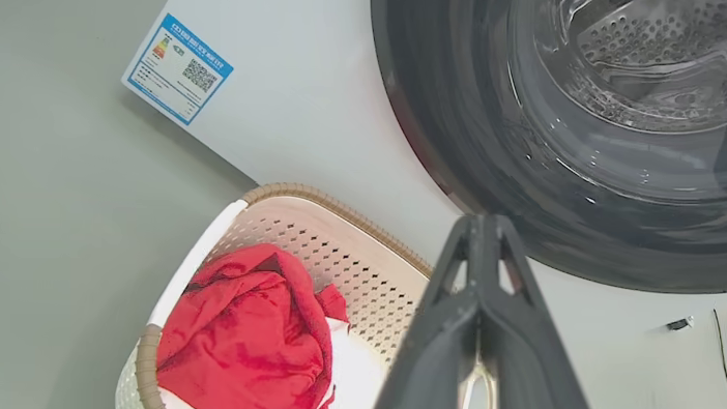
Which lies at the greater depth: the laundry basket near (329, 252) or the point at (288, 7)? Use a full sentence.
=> For the laundry basket near (329, 252) versus the point at (288, 7), the deeper object is the laundry basket near (329, 252).
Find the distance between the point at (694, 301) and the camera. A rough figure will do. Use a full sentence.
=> The point at (694, 301) lies at roughly 0.50 m from the camera.
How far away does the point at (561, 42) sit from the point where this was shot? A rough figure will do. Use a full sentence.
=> Judging by eye, the point at (561, 42) is 0.39 m from the camera.
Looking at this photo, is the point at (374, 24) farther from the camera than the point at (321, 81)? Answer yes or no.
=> No
